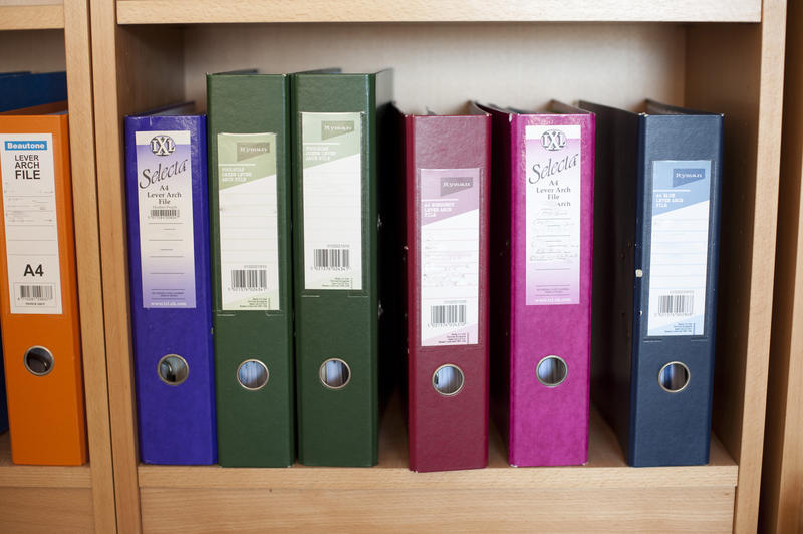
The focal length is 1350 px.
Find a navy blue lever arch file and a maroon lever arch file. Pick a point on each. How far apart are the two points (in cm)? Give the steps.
Navy blue lever arch file: at (655, 279), depth ≈ 119.5 cm
Maroon lever arch file: at (447, 289), depth ≈ 119.1 cm
Gap across the image ≈ 18.6 cm
Depth gap = 119.5 - 119.1 = 0.4 cm
Straight-line distance = √(gap across the image² + depth gap²) = √(18.6² + 0.4²) = 18.6 cm
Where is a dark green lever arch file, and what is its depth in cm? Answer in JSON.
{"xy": [252, 267], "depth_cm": 119.5}
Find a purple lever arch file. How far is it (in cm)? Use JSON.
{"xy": [541, 283], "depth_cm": 119.6}
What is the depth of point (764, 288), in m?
1.196
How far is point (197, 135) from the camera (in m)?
1.184
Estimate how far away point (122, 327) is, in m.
1.211
